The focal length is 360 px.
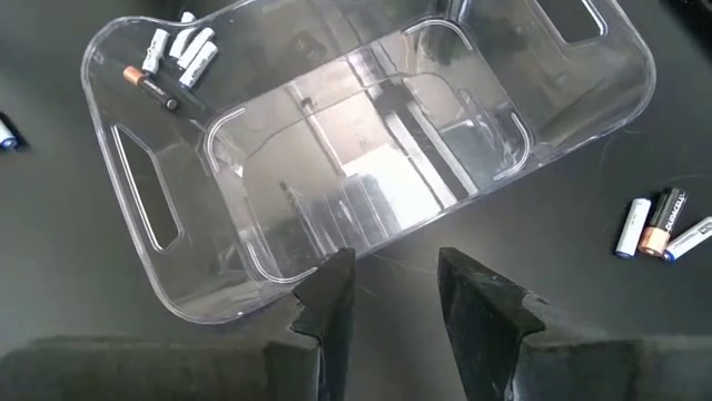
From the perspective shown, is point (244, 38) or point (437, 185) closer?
point (437, 185)

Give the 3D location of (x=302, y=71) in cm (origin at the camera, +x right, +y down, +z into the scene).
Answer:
(-4.7, -10.6, 29.0)

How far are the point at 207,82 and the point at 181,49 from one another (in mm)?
34

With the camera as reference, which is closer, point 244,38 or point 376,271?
point 376,271

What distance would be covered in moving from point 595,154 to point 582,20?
109mm

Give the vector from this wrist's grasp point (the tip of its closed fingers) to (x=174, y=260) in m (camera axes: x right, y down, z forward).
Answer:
(-0.104, 0.010, 0.072)

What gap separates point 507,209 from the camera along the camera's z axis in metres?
0.260

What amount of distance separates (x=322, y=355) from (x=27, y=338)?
0.319 m

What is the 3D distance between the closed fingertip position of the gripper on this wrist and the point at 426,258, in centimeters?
15.3

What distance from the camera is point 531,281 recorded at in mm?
249

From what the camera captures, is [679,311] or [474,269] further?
[679,311]

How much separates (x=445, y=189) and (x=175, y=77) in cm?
23.5

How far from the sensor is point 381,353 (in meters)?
0.245

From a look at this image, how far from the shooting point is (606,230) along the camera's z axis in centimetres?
25.3

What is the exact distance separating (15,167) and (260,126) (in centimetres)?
20.4

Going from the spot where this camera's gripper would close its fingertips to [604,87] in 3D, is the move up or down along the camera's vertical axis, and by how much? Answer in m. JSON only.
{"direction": "up", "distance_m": 0.081}

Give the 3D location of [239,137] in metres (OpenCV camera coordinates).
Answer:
(-0.094, -0.052, 0.282)

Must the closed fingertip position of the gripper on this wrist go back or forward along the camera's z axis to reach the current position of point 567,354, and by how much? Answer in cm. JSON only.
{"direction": "back", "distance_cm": 5.9}

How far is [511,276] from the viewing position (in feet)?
0.822

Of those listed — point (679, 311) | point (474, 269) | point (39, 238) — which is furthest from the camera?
point (39, 238)

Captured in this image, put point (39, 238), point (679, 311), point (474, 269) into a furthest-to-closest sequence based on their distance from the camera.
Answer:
point (39, 238)
point (679, 311)
point (474, 269)

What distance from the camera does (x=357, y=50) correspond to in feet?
0.954

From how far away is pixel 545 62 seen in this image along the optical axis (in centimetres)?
23.3

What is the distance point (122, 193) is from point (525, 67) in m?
0.265

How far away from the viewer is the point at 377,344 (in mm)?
247

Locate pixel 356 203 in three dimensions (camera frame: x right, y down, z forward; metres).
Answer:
(-0.003, -0.001, 0.266)

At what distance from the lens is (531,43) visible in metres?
0.237
